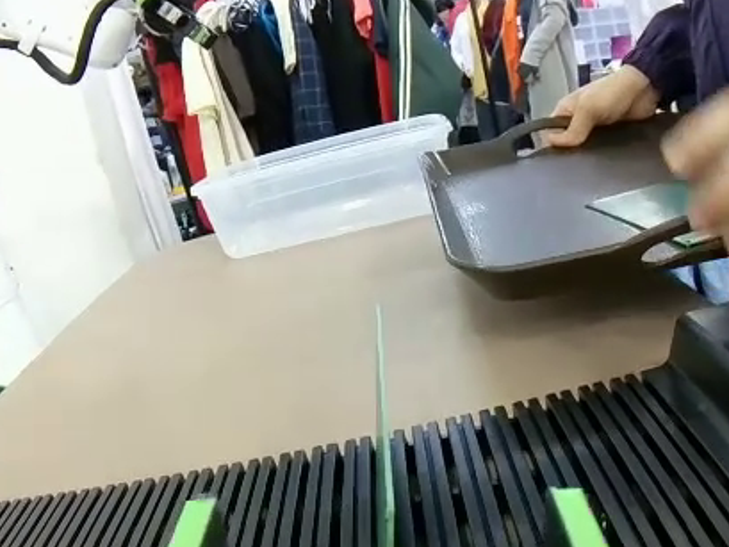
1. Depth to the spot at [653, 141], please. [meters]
0.615
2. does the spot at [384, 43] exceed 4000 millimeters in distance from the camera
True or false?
false
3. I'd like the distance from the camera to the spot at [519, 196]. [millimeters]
547
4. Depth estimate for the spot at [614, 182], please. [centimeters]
51.1
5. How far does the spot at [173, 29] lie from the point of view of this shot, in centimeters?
82.9
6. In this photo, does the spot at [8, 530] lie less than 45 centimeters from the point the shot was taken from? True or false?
true
